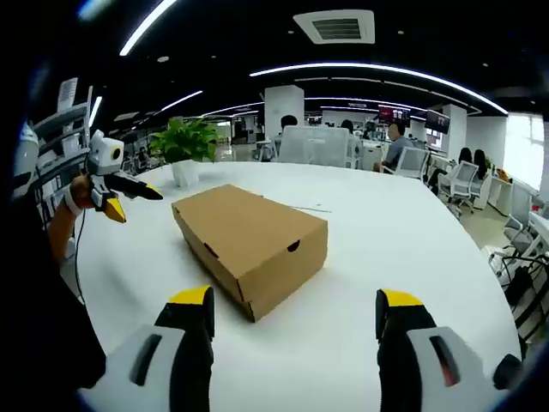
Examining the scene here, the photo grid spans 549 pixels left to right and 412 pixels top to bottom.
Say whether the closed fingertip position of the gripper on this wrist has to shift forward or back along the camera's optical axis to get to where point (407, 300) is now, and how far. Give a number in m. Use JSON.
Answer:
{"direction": "back", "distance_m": 0.052}

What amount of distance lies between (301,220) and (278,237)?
53mm

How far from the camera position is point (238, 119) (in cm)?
515.8

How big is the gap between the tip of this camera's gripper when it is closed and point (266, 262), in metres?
0.064

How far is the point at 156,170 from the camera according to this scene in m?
1.259

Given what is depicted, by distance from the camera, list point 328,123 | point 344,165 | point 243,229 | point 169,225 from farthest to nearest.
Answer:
point 328,123 > point 344,165 > point 169,225 > point 243,229

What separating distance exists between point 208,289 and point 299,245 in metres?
0.138

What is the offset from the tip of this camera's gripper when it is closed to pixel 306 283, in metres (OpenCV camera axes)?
(0.020, 0.059, 0.135)

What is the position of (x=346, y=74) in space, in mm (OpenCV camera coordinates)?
(1560, -3507, 3522)

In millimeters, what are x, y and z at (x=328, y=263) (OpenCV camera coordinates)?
(75, 94, 304)

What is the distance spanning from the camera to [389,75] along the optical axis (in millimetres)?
3045

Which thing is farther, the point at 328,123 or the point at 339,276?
the point at 328,123

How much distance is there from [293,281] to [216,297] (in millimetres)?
121

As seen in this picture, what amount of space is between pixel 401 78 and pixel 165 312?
5.346 metres

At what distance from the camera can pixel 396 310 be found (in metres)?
0.071

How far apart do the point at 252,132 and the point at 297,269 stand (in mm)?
5826

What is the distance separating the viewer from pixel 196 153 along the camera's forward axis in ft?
2.352

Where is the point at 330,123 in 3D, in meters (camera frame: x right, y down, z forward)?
(1.292, -2.541, 4.778)

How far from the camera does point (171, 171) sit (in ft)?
3.687

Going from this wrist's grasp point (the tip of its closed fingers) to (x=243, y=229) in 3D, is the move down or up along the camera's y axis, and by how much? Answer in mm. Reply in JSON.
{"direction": "up", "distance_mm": 28}

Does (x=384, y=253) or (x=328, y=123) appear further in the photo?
(x=328, y=123)

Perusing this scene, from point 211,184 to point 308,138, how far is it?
2.290 feet

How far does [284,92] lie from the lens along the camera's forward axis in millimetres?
4481

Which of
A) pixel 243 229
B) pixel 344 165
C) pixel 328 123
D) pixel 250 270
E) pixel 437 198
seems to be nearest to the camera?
pixel 250 270

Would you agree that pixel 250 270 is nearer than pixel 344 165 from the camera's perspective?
Yes

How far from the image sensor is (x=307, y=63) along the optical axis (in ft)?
10.244

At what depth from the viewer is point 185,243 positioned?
14.08 inches
